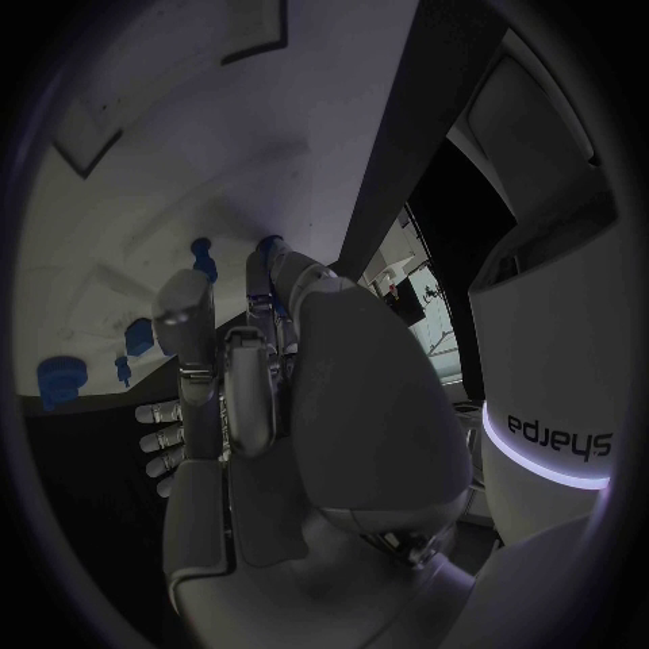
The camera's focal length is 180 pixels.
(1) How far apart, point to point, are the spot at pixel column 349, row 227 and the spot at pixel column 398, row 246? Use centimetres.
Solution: 153.4 centimeters.
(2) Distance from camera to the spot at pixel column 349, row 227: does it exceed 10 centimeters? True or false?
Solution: True.
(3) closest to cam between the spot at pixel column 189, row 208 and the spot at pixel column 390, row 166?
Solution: The spot at pixel column 189, row 208.
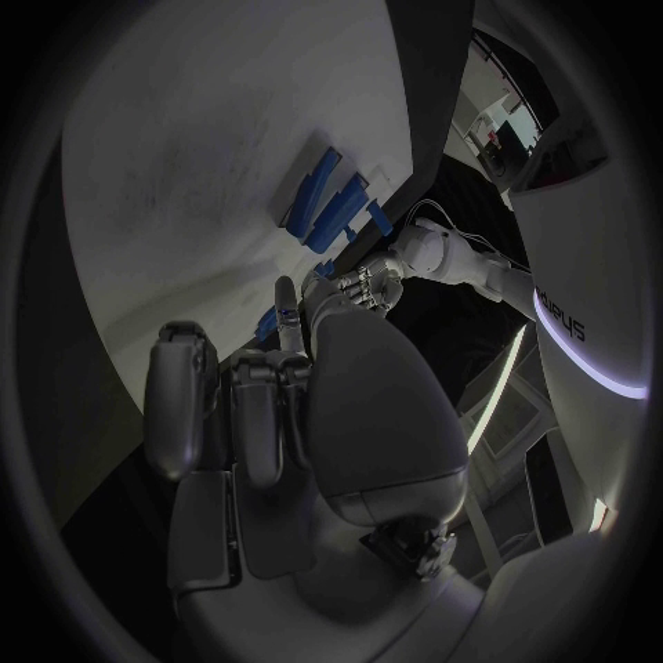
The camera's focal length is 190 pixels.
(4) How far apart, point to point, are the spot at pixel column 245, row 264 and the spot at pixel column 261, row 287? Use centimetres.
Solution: 5.8 centimeters.
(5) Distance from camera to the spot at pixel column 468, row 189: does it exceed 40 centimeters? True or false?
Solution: True.
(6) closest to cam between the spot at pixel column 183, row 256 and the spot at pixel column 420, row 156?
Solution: The spot at pixel column 183, row 256.
